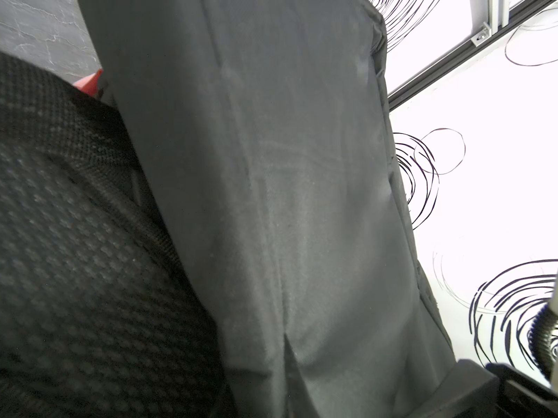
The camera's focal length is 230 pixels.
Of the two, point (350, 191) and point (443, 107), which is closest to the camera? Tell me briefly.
Of point (350, 191) and point (443, 107), the one in front from the camera's view is point (350, 191).
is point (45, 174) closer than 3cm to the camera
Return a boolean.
False
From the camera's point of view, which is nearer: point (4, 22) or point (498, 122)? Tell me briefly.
Comparing how far point (4, 22) and point (498, 122) are from the camera, the nearer is point (4, 22).
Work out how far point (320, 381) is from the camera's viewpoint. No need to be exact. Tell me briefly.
The estimated depth of point (320, 381) from the camera is 12cm.
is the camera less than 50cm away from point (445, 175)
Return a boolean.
False
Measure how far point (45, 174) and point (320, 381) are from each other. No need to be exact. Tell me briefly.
The straight-line distance between point (45, 174) and point (320, 381) is 14cm.
